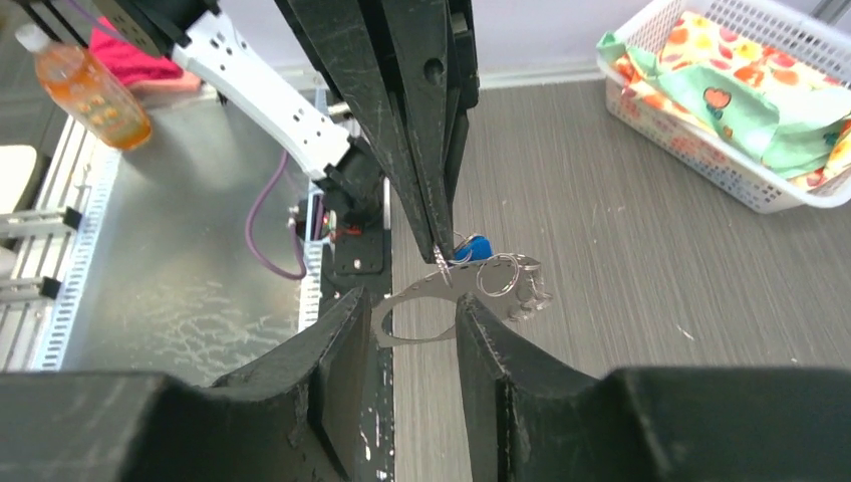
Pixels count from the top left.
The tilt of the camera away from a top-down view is 25°.
